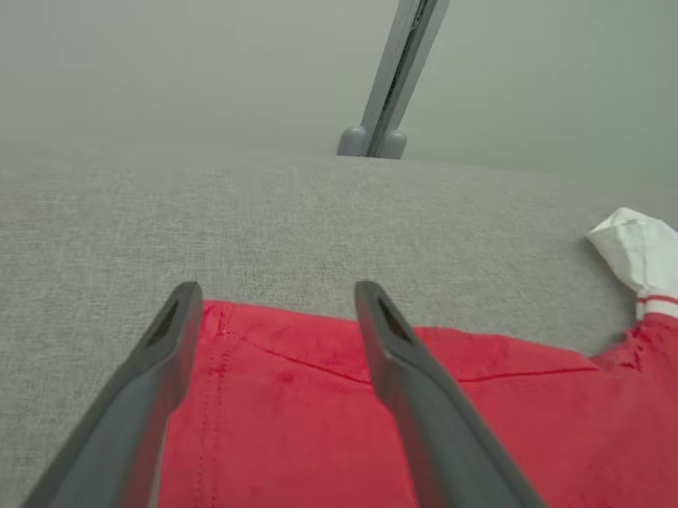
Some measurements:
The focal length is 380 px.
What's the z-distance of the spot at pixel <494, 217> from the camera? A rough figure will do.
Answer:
30 cm
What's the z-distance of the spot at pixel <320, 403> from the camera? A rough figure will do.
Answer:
15 cm
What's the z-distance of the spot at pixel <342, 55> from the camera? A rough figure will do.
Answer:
56 cm
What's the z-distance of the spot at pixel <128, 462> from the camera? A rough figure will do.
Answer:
6 cm
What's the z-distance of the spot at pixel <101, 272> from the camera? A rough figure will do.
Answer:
18 cm
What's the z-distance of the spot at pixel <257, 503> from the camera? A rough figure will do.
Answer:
12 cm
